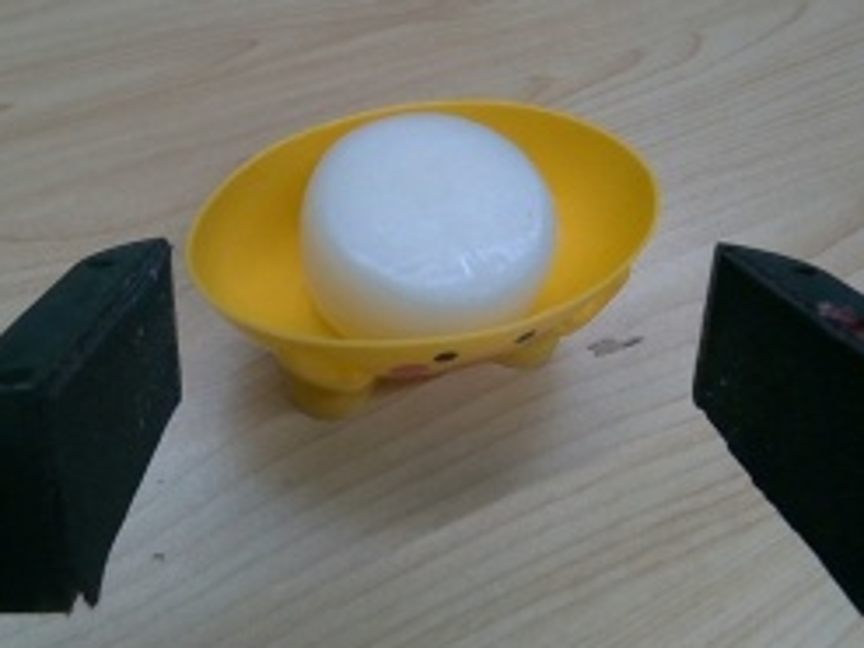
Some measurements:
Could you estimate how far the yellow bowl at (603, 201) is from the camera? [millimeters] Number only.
219

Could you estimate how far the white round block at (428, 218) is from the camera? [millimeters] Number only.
185

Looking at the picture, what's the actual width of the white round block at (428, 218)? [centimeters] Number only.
6.3

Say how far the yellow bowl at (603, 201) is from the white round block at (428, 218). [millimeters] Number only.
64

